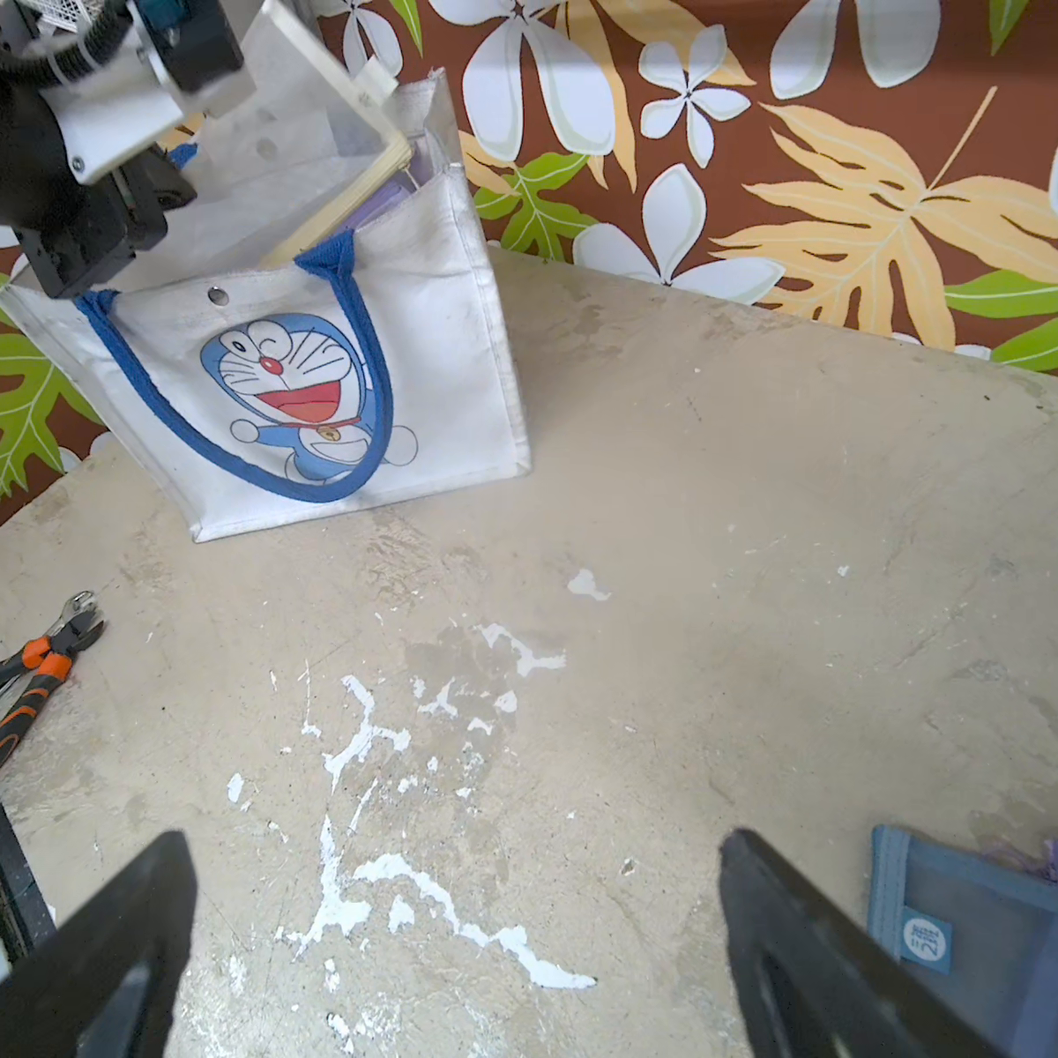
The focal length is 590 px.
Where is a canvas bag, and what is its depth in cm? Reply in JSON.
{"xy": [371, 328], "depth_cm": 36.5}
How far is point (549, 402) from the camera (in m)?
0.55
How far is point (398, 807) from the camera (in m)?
0.37
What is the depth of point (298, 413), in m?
0.46
